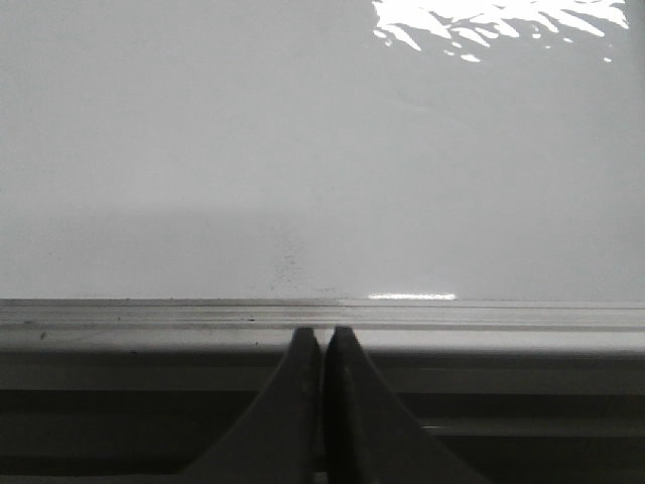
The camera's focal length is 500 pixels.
what depth is the point at column 353, row 94 at
[millimeters] 194mm
Judging from the image, how far is the point at column 20, row 32 from the point at column 316, row 183? [millimeters] 133mm
What is the depth value of the point at column 43, row 56? [millimeters] 199mm
What's the as-the-crow-flies distance from the point at column 192, row 250 to the point at column 43, row 56? [millimeters] 98mm
The point at column 20, row 32 is how far from the camera? [millimeters] 200mm
Give the depth of the point at column 205, row 166 relative to the camera. [millimeters] 193mm
